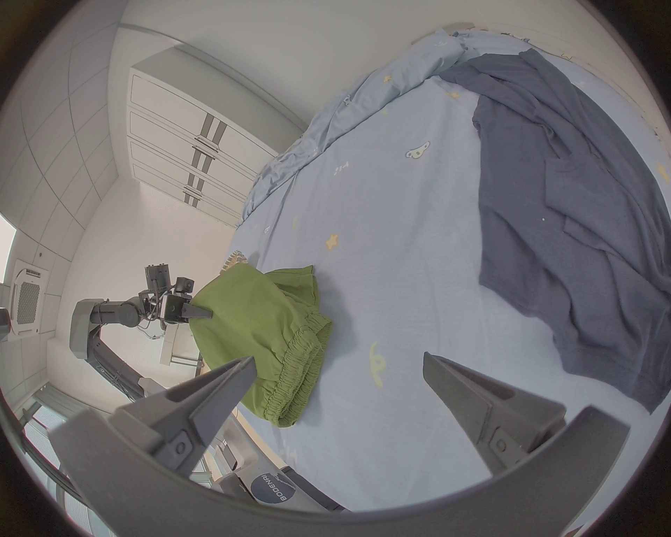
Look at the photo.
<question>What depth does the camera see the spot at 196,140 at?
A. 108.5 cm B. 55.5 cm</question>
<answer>A. 108.5 cm</answer>
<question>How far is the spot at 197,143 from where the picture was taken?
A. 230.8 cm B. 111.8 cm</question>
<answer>B. 111.8 cm</answer>
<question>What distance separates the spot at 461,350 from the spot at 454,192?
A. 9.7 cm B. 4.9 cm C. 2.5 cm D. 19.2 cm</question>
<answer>D. 19.2 cm</answer>
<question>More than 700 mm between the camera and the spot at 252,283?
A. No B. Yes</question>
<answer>A. No</answer>
